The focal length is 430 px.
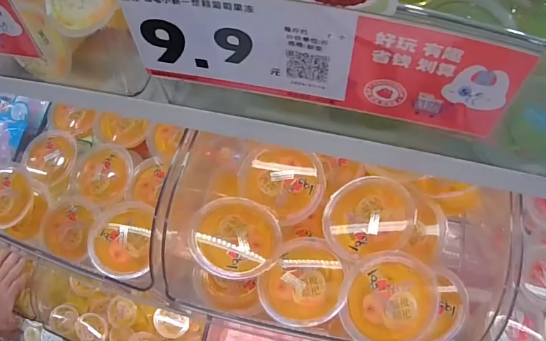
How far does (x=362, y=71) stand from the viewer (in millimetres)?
170

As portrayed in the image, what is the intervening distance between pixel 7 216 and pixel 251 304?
0.257m

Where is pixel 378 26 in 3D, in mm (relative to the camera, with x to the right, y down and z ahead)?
(38, -52, 146)

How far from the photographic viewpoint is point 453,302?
1.015 feet

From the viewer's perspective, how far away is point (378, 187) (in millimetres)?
341

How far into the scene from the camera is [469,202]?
34.5 centimetres

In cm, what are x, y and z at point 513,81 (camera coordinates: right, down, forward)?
(9.6, -3.5, 14.9)

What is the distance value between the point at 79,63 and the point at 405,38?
0.187m

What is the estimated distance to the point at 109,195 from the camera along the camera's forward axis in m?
0.420

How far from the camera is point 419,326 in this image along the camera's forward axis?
28.6cm

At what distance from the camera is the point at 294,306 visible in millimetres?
311

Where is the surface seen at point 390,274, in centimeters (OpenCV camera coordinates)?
(8.6, 7.7, 30.1)

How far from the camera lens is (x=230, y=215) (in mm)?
348

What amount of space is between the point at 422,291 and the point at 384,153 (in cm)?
12.7

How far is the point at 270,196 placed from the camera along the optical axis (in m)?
0.366

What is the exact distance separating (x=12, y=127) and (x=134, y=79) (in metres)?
0.325
